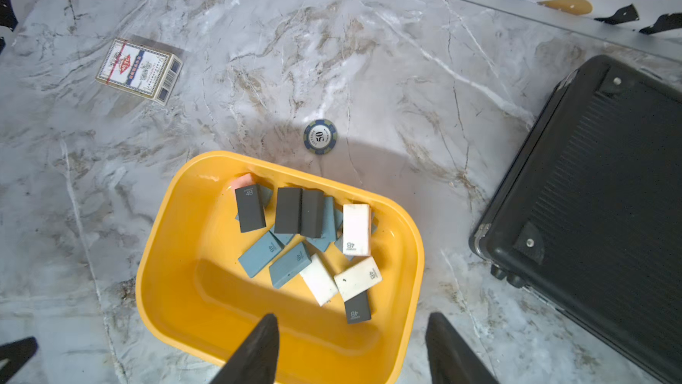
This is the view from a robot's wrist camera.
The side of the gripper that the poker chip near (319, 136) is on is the left.
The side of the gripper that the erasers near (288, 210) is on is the left.
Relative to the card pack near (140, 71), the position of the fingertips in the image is lower.
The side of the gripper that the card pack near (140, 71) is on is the left.
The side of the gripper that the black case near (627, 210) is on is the right.
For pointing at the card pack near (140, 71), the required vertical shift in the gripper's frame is up.
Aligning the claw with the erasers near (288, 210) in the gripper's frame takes 68 mm left and 55 mm down.
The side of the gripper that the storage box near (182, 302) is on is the left.
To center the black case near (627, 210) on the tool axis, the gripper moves 223 mm right and 27 mm down.
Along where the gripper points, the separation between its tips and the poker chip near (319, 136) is 232 mm.
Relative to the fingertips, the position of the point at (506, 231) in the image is higher.
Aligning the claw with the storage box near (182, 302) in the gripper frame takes 174 mm left and 130 mm down.
